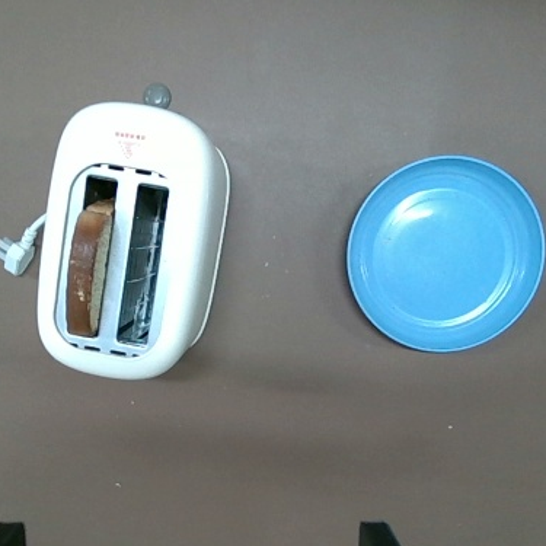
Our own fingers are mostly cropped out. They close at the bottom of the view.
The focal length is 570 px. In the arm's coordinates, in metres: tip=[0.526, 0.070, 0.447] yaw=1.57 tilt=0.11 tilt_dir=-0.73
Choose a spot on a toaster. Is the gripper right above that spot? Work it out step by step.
Toaster: pixel (136, 165)
Spot straight below the gripper: (253, 305)
Error right in the picture: about -0.084 m
Error up in the picture: about 0.135 m
Picture right, in the arm's axes = (cos(yaw), sin(yaw)) = (cos(1.57), sin(1.57)) = (0.001, 1.000)
Picture up, in the arm's axes = (-sin(yaw), cos(yaw)) = (-1.000, 0.001)
Move = error right * picture right + error up * picture up = -0.084 * (0.001, 1.000) + 0.135 * (-1.000, 0.001) = (-0.135, -0.084) m
Target = tip + move = (0.526, 0.070) + (-0.135, -0.084) = (0.391, -0.014) m
Distance to move = sqrt((-0.135)^2 + (-0.084)^2) = 0.159 m
Lined up (within 0.02 m)? 0.159 >= 0.02, so no
